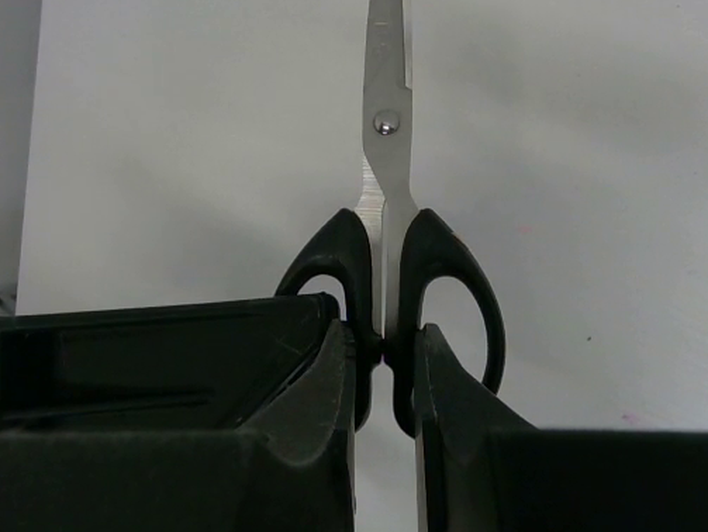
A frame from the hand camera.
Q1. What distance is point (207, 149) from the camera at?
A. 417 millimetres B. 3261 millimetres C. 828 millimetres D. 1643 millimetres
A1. A. 417 millimetres

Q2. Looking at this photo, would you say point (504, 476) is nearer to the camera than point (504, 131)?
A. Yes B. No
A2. A. Yes

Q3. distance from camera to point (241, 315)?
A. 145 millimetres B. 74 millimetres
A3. A. 145 millimetres

